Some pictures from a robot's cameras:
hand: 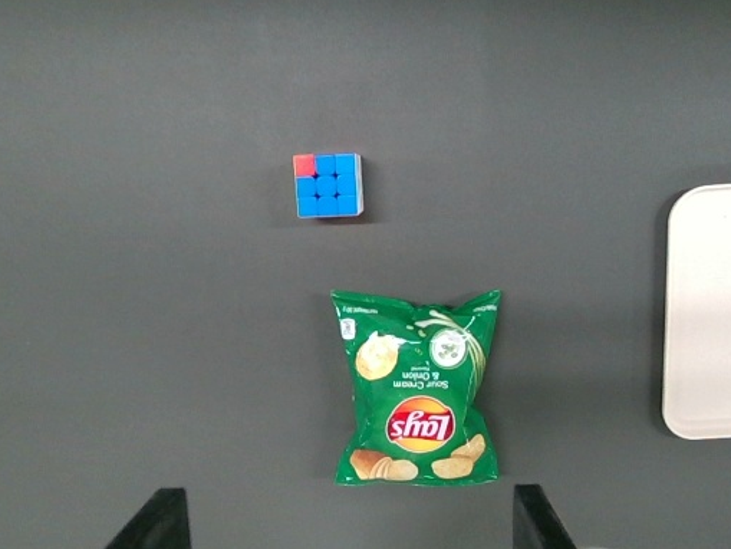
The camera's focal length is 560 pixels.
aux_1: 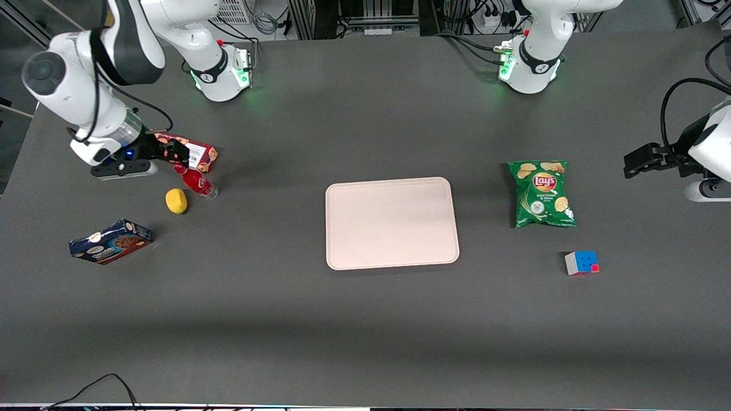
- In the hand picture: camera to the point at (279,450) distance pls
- 600 millimetres
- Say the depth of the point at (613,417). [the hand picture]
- 573 millimetres
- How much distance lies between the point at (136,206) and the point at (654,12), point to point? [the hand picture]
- 524 millimetres
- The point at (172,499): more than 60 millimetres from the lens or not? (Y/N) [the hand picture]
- Y
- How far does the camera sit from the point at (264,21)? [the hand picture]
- 533 millimetres
